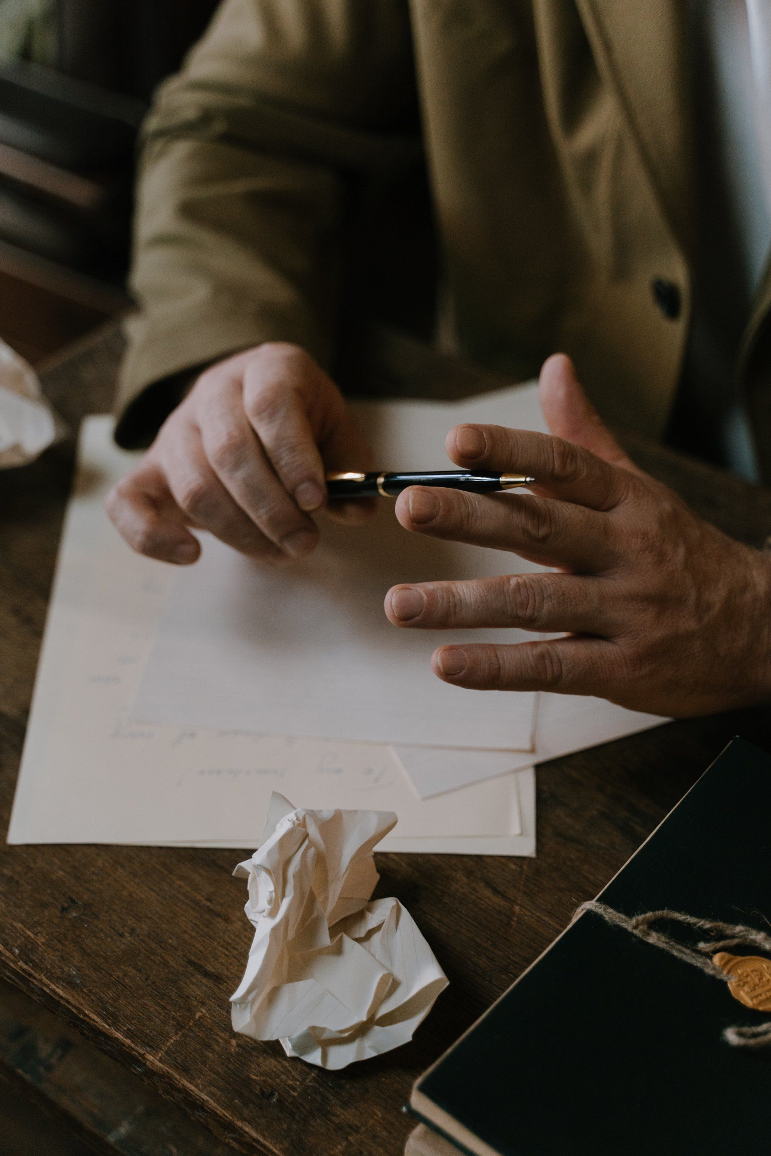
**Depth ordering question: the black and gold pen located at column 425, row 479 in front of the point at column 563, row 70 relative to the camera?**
yes

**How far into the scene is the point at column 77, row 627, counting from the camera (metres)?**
0.561 metres

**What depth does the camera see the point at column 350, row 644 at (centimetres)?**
54.4 centimetres

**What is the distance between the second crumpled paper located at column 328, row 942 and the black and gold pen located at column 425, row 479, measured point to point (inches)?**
8.1 inches

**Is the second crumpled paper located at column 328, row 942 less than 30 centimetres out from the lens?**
no

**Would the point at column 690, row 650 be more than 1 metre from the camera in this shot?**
no

